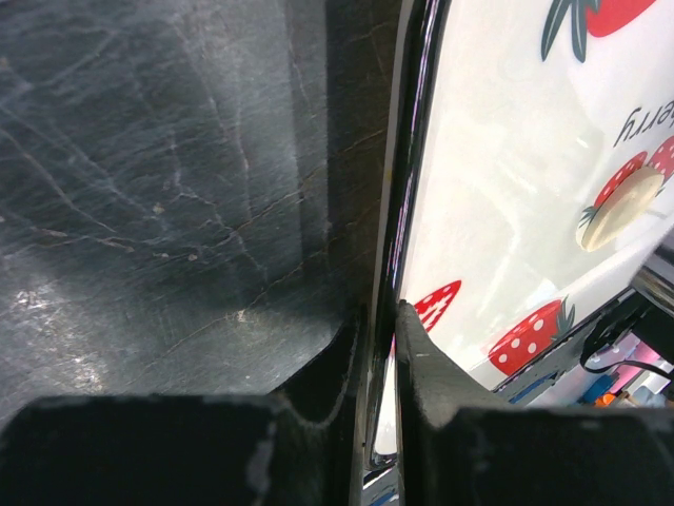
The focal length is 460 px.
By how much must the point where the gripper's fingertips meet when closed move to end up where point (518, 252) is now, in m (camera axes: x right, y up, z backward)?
(0.061, 0.019, -0.035)

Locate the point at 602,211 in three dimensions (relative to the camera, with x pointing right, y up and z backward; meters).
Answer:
(0.129, 0.020, -0.209)

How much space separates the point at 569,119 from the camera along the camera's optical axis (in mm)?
136

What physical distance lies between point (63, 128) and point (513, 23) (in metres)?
0.088

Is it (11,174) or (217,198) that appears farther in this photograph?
(217,198)

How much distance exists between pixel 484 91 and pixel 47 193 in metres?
0.091

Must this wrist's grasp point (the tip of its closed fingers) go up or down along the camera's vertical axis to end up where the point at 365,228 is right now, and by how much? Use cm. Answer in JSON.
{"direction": "up", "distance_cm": 2.6}

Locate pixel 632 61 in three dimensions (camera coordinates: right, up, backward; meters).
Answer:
(0.094, 0.061, -0.135)

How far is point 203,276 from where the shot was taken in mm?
103

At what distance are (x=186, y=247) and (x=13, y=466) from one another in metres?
0.063

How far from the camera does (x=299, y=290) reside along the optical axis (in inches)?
4.91

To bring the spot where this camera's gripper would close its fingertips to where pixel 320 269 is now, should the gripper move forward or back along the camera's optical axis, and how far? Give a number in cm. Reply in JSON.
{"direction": "back", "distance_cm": 2.5}

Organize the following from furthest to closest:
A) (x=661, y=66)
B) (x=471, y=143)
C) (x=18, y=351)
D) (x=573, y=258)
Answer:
(x=573, y=258) > (x=661, y=66) > (x=471, y=143) > (x=18, y=351)

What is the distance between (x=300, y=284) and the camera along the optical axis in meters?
0.123

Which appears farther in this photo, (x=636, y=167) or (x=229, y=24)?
(x=636, y=167)

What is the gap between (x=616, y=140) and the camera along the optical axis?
167 mm

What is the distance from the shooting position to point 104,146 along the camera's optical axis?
0.074 metres

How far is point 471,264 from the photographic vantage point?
165mm

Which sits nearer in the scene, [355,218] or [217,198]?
[217,198]

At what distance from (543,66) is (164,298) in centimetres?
10.7

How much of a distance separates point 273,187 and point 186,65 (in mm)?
30

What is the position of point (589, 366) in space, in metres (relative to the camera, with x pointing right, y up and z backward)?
(0.285, -0.128, -0.485)

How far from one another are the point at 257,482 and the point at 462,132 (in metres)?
0.100

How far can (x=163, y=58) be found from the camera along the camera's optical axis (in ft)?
0.229

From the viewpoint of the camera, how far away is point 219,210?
0.093m

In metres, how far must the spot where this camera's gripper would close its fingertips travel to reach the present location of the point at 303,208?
0.056

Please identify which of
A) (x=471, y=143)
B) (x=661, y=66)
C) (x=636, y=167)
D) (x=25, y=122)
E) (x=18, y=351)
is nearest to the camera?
(x=25, y=122)
